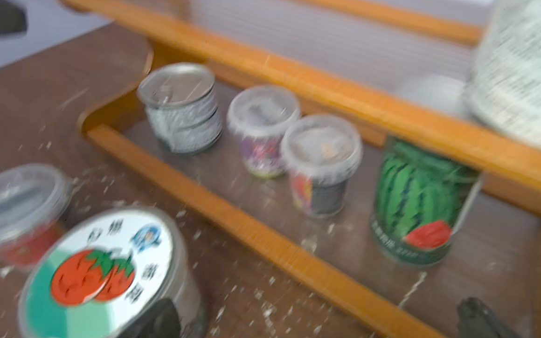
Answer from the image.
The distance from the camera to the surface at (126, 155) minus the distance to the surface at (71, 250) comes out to 0.150 meters.
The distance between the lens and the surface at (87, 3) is 0.302 meters.
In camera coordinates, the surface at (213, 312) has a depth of 0.267 meters.
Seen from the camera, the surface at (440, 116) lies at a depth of 0.157 meters.
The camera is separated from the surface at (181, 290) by 0.209 meters.
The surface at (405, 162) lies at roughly 0.195 meters from the camera.
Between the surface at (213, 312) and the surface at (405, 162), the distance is 0.185 meters.
